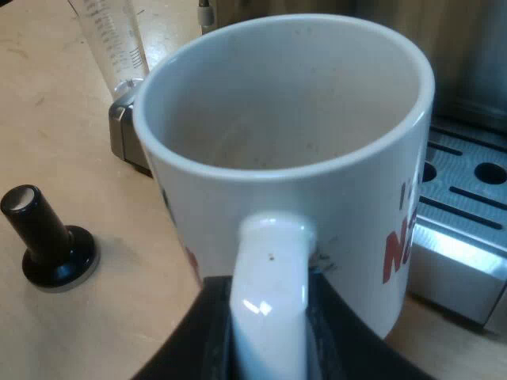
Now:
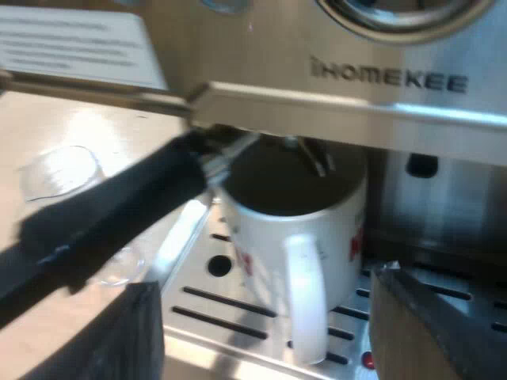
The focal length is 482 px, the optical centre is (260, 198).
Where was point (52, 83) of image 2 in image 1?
out of view
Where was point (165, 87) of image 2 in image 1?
out of view
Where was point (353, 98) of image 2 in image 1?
out of view
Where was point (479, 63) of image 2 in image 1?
out of view
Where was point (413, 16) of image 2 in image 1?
out of view
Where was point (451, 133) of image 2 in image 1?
out of view
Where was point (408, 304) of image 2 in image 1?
on the gripper
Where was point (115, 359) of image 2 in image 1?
on the gripper
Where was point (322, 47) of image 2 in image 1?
out of view
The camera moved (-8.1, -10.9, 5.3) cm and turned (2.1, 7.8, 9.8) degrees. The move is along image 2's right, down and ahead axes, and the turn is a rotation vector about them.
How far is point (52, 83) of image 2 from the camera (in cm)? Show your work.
Match in image 1: out of view, so can't triangulate
Depth ≈ 17.9 cm
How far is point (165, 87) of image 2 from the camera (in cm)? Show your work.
Match in image 1: out of view, so can't triangulate
Depth ≈ 16.0 cm
